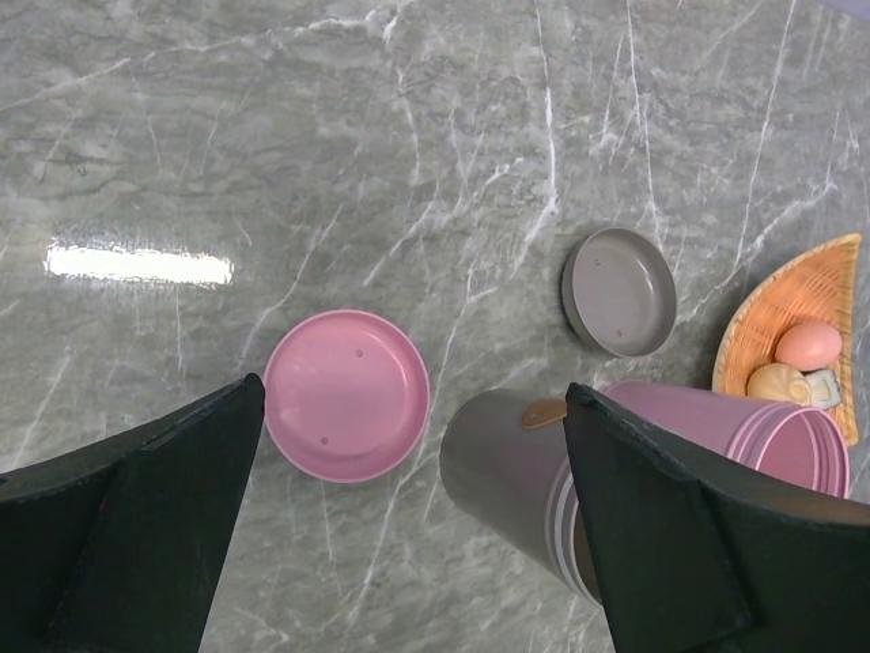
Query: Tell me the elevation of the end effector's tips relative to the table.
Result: 23.0 cm
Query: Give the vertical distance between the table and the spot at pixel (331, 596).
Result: 0.0 cm
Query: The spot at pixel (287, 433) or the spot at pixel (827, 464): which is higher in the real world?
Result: The spot at pixel (827, 464)
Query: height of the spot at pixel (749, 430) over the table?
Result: 14.2 cm
